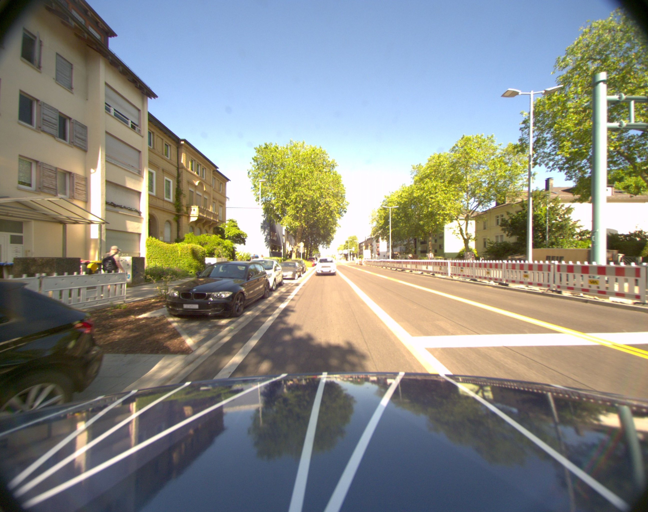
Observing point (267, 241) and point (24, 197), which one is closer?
point (24, 197)

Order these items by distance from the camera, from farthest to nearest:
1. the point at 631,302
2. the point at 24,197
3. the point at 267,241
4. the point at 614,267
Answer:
1. the point at 267,241
2. the point at 614,267
3. the point at 24,197
4. the point at 631,302

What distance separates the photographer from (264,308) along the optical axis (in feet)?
24.7

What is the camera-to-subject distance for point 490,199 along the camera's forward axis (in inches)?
1191

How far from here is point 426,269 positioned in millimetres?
17871

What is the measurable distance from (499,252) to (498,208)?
1045 centimetres

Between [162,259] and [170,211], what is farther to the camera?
[170,211]

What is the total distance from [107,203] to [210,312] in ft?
44.8

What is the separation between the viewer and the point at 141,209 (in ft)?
50.9

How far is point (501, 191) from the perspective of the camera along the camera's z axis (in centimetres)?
3435

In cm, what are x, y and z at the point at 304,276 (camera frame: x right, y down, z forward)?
(-185, 165, 2070)

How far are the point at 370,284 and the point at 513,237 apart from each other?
34.8m

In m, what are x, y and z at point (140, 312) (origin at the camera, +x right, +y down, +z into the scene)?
(-5.35, 1.55, 6.58)

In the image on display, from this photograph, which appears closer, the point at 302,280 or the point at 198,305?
the point at 198,305

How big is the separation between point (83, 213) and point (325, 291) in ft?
38.3

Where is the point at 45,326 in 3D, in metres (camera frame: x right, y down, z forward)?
(-2.54, 0.62, 2.06)

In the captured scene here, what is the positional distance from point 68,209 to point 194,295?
12.3m

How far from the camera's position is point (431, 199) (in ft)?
100

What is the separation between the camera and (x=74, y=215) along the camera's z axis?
10455mm

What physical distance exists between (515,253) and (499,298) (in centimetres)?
2920

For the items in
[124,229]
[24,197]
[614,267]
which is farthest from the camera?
[614,267]

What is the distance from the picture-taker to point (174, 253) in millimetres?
15503

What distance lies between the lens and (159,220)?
18420mm
